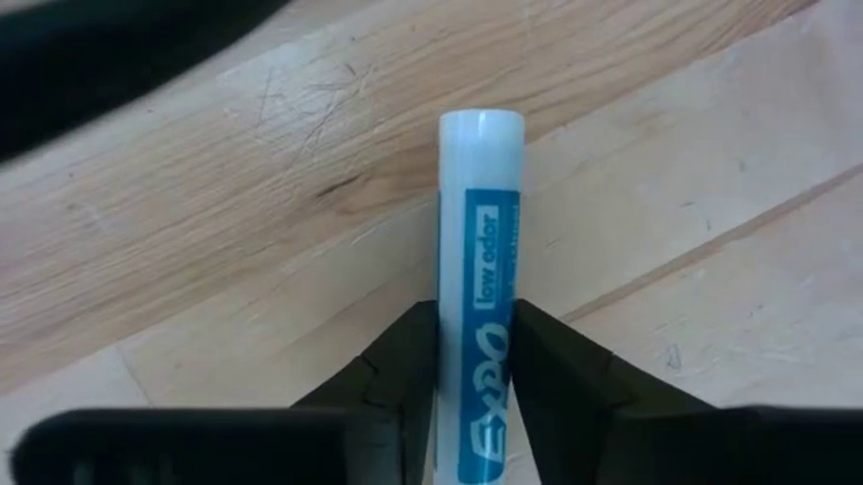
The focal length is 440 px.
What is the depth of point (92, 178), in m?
0.088
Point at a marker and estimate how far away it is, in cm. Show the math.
Pixel: (480, 132)
Edges: (438, 296), (514, 297)
Size in pixels = √((514 - 438)² + (297 - 296)²) = 76 px
Physical size ≈ 1.5 cm
Depth = focal length · physical size / size in pixels = 440 · 1.5 / 76 = 8.7 cm
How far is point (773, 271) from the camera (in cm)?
9.9
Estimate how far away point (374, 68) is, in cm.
8.8
